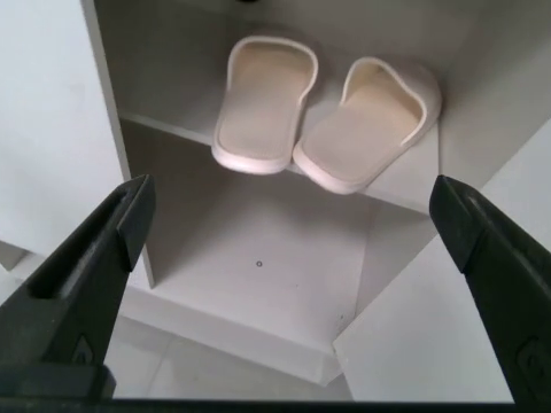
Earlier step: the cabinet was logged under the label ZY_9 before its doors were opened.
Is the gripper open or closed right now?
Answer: It is open.
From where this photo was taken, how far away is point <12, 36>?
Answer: About 217 mm
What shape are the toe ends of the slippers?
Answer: They have rounded toe ends.
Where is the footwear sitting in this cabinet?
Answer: The pair of slippers is side by side on the upper shelf, above an empty lower compartment.
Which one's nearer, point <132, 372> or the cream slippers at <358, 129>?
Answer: The cream slippers at <358, 129>
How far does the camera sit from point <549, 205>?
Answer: About 194 mm
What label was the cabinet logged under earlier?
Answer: ZY_9
